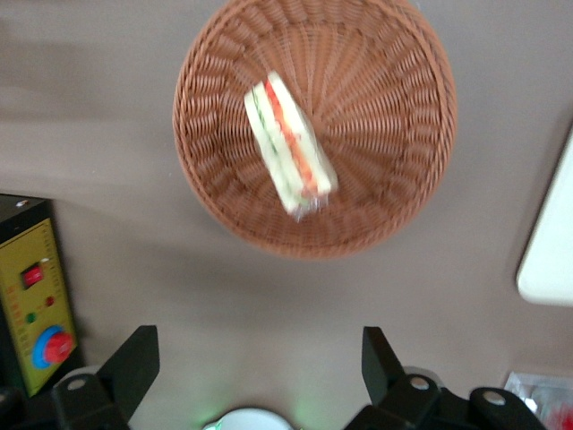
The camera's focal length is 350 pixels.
Tell me whether the sandwich at pixel <288, 146> is closer to the camera than the basket at pixel <395, 193>. (yes/no)
Answer: Yes
Tell me whether pixel <125, 401> is closer to the camera than pixel <47, 228>. (yes/no)
Answer: Yes
Tell me whether pixel <243, 175> is closer to the camera than pixel <57, 273>. (yes/no)
Answer: Yes
Tell me whether pixel <545, 132> is closer to the camera than pixel <134, 256>. (yes/no)
Answer: Yes
i need the depth for pixel <19, 313>
Answer: 44 centimeters
The sandwich at pixel <288, 146> from pixel <47, 228>, distance?
Answer: 37 centimeters
From the basket at pixel <395, 193>, how far is pixel <545, 132>?
Answer: 18 centimeters
